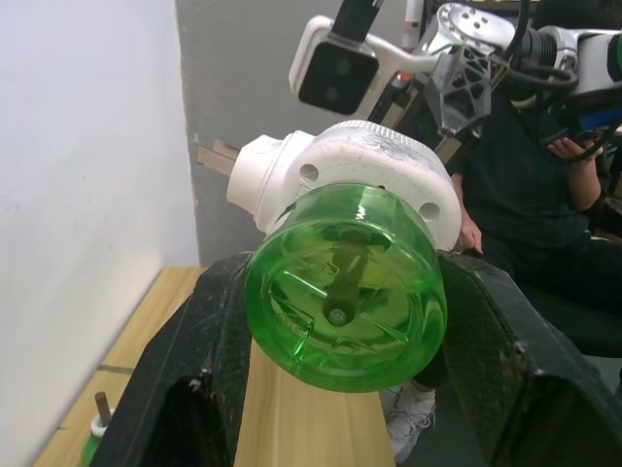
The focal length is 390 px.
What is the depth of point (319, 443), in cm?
33.6
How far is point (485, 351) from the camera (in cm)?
6.8
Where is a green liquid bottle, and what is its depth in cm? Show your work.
Pixel: (346, 305)
Edges: (324, 187), (361, 391)
Size in pixels = sqrt((361 - 324)^2 + (391 - 187)^2) = 207 px
Physical size: about 4.9 cm
Depth = focal length * physical size / size in pixels = 390 * 4.9 / 207 = 9.2 cm
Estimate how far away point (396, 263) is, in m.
0.077
